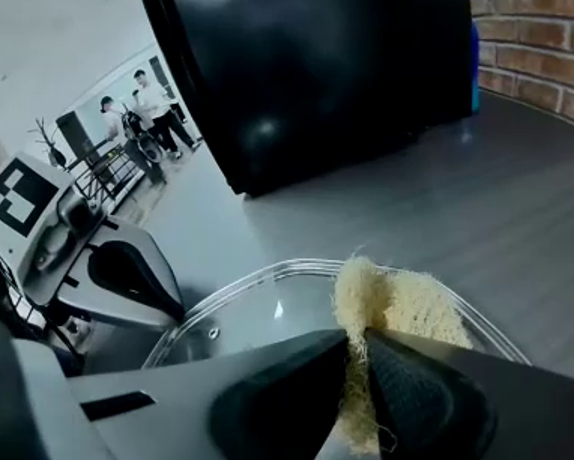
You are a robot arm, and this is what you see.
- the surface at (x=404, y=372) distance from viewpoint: 7 centimetres
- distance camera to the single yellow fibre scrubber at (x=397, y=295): 11 centimetres
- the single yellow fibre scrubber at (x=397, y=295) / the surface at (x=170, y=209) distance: 45 centimetres
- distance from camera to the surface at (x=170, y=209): 45 centimetres
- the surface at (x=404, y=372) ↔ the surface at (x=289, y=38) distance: 30 centimetres
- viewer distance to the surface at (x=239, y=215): 32 centimetres
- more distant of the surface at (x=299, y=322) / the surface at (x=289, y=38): the surface at (x=289, y=38)
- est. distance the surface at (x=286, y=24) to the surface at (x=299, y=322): 29 centimetres
